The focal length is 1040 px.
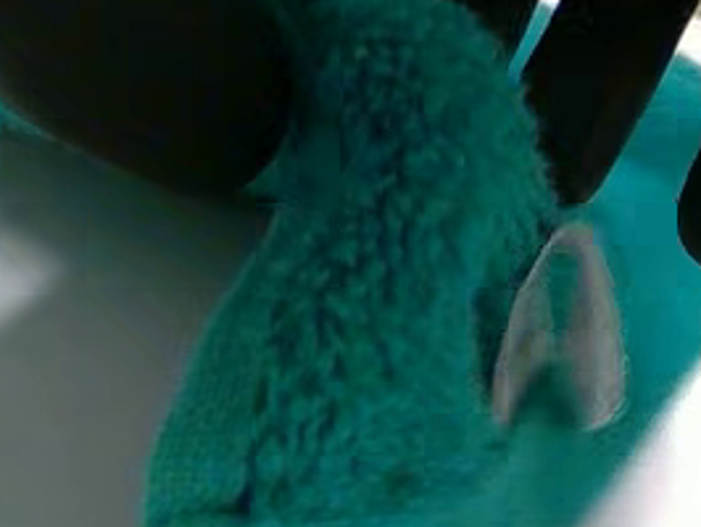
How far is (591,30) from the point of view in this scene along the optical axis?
144 millimetres

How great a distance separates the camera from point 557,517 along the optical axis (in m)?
0.14

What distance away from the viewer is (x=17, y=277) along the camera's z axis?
0.14m

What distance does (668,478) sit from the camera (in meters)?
0.16

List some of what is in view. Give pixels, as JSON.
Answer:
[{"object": "small white label", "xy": [557, 328]}]
